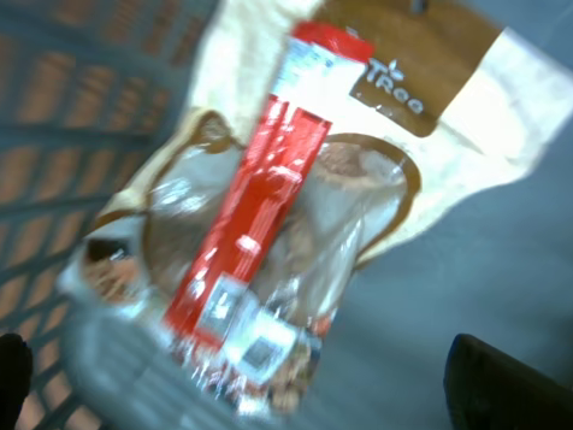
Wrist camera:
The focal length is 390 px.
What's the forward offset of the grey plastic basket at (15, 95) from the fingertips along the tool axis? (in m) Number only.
0.060
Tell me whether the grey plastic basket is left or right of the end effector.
left
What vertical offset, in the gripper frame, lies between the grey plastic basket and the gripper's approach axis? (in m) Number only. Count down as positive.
-0.052
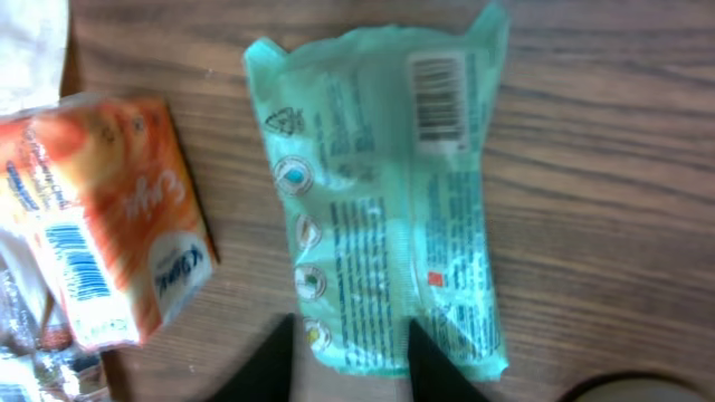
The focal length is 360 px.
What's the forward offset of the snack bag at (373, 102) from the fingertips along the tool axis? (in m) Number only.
0.032
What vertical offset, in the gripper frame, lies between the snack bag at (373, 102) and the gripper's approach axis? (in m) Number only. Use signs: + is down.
-0.054
